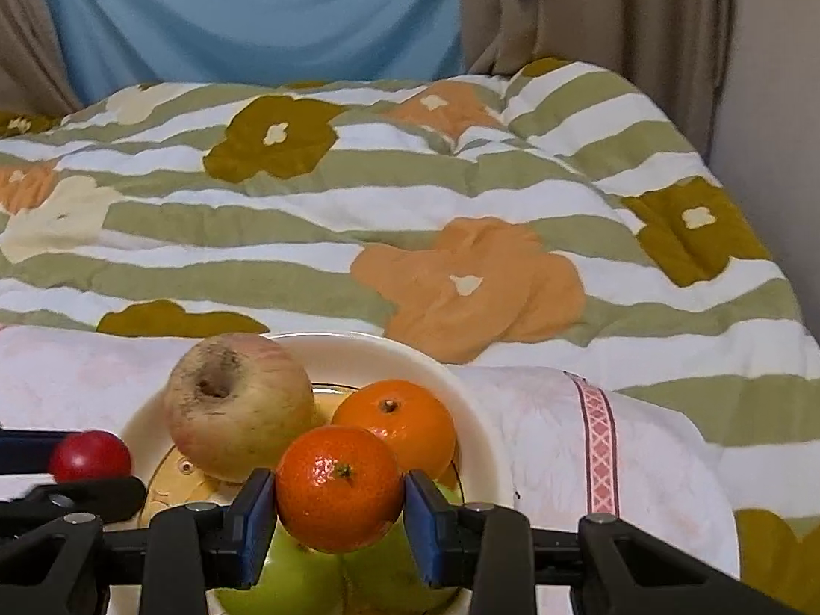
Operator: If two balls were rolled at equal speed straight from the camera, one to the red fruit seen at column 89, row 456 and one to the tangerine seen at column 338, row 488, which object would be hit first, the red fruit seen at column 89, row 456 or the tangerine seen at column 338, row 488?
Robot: the tangerine
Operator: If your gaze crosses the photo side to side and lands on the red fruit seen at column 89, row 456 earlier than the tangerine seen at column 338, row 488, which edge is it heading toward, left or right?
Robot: right
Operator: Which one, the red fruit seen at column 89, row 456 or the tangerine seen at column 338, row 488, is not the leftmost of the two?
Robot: the tangerine
